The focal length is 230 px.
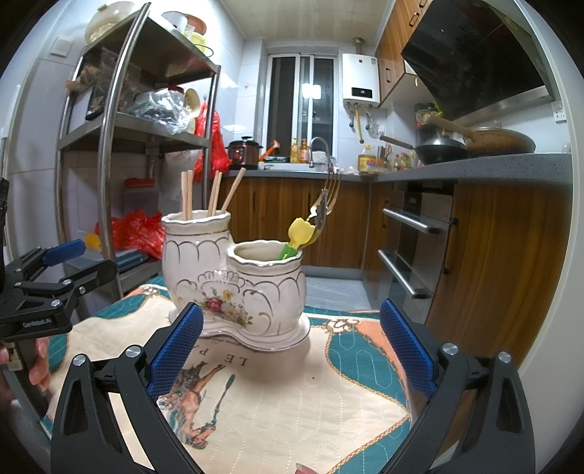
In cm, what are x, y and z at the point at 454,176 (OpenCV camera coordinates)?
(39.1, -15.6, 42.4)

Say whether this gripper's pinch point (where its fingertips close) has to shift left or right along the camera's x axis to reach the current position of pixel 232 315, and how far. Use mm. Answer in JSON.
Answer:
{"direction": "left", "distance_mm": 65}

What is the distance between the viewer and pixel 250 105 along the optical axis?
6.072 ft

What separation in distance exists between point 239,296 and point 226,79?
210.2 centimetres

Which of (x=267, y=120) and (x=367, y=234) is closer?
(x=367, y=234)

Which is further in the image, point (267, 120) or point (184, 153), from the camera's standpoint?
point (267, 120)

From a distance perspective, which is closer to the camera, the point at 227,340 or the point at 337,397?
the point at 337,397

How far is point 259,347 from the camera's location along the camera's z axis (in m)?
0.219

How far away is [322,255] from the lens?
65.47 inches

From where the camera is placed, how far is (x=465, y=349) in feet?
1.111

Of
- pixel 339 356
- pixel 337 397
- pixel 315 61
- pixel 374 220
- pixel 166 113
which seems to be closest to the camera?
pixel 337 397

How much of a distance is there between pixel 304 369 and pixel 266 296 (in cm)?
9.6

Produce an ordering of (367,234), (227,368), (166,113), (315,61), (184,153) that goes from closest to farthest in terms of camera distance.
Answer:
1. (227,368)
2. (166,113)
3. (184,153)
4. (367,234)
5. (315,61)

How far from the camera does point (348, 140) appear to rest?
1941mm

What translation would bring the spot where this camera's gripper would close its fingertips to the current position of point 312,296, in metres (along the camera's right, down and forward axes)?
(0.130, 0.324, 1.296)

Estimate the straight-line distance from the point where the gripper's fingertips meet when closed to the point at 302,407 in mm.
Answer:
121

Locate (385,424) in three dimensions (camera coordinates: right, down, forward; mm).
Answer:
(82, 161, 135)

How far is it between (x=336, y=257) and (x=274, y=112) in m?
1.631

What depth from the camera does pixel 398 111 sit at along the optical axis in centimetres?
157.9

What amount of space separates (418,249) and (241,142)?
1.518 meters

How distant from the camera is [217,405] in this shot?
0.517ft

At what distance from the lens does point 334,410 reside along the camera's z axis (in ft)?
0.522

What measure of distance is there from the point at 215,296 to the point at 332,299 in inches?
49.45

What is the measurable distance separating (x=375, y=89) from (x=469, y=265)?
194.4 centimetres

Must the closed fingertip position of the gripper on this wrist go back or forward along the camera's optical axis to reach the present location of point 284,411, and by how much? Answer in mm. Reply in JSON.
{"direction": "forward", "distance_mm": 31}

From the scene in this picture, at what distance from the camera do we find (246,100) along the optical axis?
1.839 meters

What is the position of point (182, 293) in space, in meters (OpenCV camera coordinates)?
(-0.119, 0.056, 0.218)
